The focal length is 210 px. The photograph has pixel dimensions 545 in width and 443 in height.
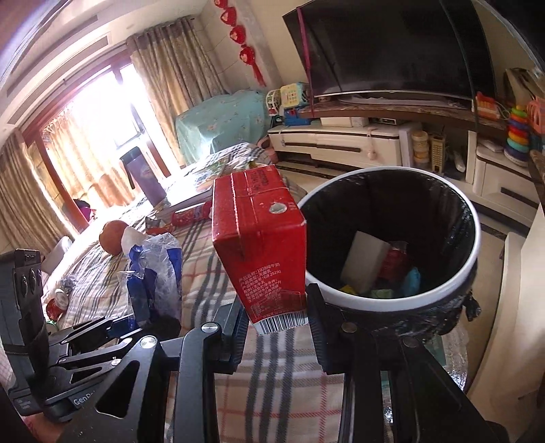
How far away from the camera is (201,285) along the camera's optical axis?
228mm

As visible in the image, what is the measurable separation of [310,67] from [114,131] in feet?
11.065

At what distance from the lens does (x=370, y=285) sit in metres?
0.273

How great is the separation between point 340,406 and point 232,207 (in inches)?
5.69

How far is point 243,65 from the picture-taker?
62.77 inches

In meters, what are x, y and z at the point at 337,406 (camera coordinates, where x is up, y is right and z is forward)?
(-0.118, 0.041, 0.103)

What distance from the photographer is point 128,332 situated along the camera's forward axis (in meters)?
0.136

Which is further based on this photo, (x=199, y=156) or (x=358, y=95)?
(x=199, y=156)

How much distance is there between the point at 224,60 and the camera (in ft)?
6.206

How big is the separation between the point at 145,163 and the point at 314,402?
0.656m

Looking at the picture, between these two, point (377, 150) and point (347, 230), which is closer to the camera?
point (347, 230)

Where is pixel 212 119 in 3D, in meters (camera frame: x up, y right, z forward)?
(1.068, -0.605, 1.681)

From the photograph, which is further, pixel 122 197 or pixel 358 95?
pixel 122 197

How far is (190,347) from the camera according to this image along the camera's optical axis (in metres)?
0.064

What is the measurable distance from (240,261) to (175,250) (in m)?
0.132

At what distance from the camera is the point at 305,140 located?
137.0 cm

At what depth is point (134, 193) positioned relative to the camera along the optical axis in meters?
3.096

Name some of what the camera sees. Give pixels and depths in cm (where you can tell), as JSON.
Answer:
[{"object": "milk carton", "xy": [259, 245], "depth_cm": 6.8}, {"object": "trash bin", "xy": [475, 239]}]
